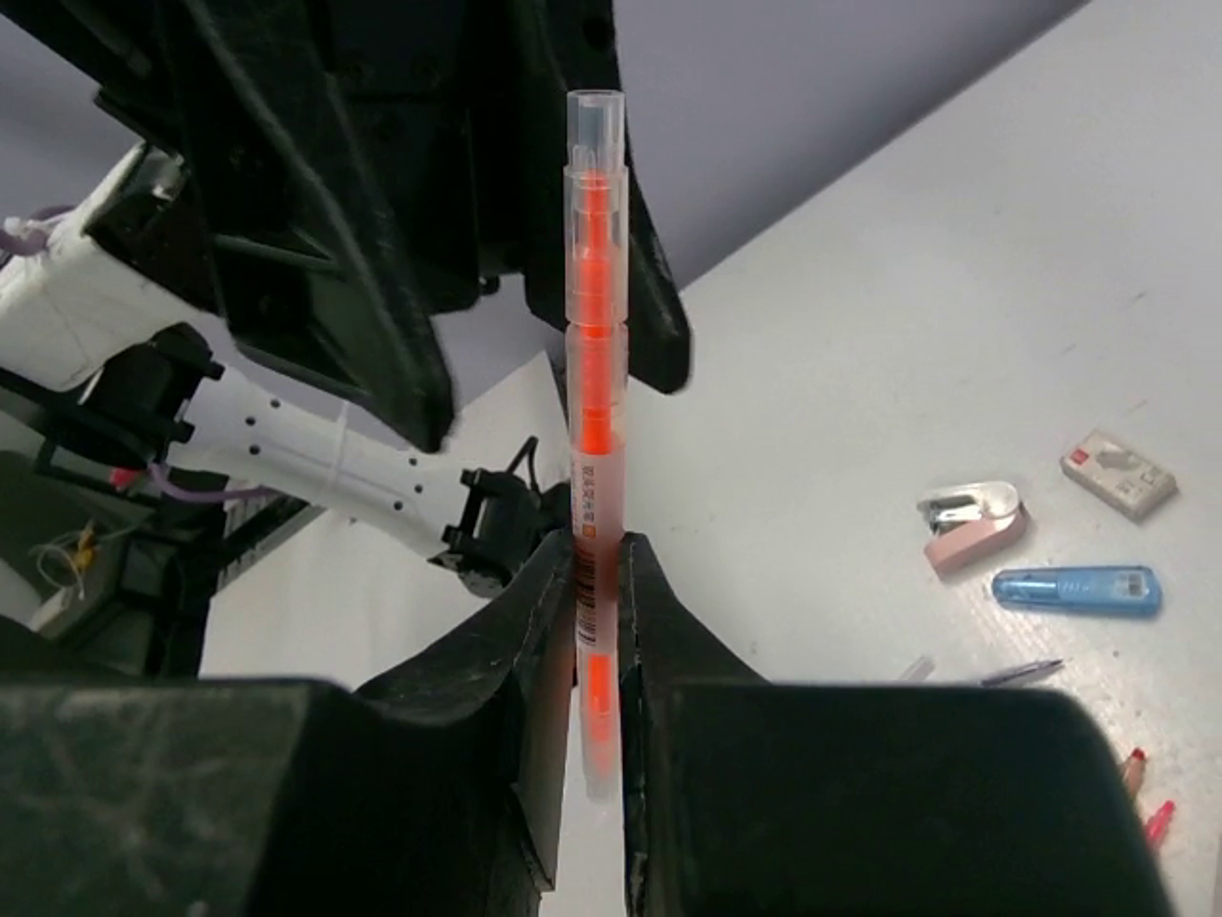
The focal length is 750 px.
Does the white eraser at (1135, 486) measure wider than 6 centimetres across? Nope.
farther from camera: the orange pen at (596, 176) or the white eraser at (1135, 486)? white eraser
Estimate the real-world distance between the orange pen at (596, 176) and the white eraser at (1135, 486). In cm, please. 45.0
